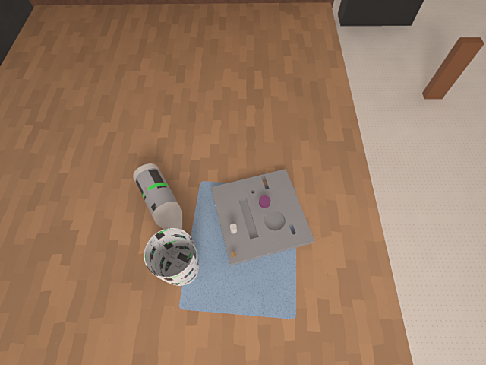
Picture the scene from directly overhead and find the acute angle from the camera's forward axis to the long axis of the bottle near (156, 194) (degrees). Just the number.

30

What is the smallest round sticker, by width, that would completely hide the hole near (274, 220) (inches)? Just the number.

1.9

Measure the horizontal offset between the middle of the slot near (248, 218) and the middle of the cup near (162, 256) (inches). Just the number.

7.1

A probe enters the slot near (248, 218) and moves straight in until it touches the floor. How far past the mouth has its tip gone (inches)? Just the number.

0.4

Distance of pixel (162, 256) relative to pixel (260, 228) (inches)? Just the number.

8.6

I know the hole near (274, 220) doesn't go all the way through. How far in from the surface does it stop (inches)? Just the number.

0.4

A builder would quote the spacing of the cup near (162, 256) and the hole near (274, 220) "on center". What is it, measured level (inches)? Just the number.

9.0

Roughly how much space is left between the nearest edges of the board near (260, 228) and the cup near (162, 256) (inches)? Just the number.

2.5

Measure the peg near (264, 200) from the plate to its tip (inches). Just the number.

0.5

